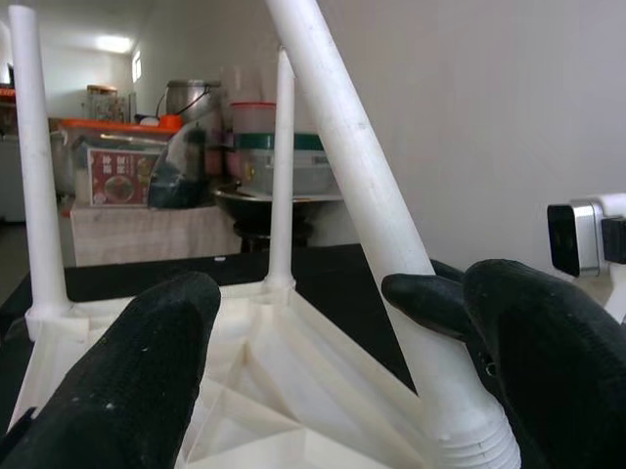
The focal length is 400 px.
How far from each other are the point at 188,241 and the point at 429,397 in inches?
52.04

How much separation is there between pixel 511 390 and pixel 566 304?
2.2cm

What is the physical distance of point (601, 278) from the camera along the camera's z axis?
203 mm

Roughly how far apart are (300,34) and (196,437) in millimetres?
326

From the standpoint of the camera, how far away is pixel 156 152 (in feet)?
4.44

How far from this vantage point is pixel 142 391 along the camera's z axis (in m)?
0.06

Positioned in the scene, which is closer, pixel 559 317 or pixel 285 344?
pixel 559 317

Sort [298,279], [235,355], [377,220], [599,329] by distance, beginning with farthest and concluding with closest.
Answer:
[298,279] → [235,355] → [377,220] → [599,329]

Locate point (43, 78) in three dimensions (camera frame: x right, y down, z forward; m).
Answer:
(-0.333, -0.189, 0.482)

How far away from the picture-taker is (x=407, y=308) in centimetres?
21.3

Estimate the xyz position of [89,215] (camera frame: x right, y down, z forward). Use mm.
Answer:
(-735, -59, 1279)

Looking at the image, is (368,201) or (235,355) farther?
(235,355)

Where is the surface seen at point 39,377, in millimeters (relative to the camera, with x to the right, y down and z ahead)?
(-278, 145, 396)

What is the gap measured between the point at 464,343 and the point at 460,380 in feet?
0.07

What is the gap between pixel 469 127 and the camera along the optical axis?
88.9 centimetres

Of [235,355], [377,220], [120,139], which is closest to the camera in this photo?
[377,220]

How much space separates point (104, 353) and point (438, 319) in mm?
169

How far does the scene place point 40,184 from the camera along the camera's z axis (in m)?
0.49

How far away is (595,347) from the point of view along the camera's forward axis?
0.06m

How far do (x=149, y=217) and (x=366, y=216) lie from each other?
1.28 metres

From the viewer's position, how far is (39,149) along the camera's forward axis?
47.7 centimetres

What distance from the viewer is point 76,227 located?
127.2cm

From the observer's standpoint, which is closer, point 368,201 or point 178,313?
point 178,313
